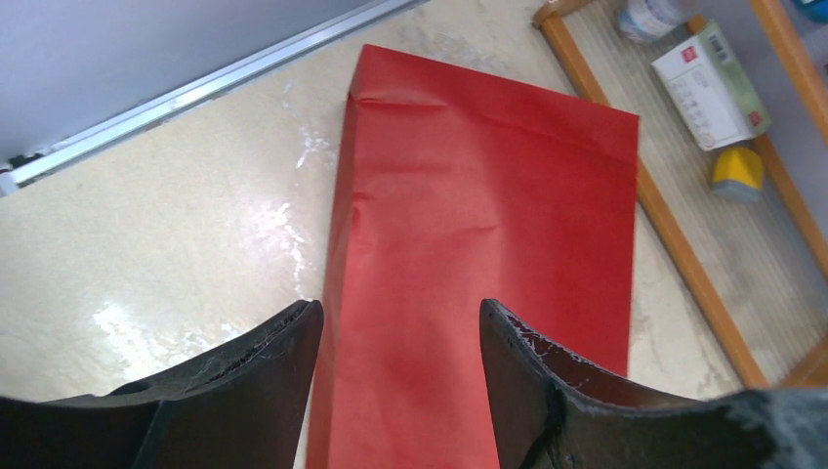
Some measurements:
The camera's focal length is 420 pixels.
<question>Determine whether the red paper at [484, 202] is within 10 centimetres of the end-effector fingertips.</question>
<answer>No</answer>
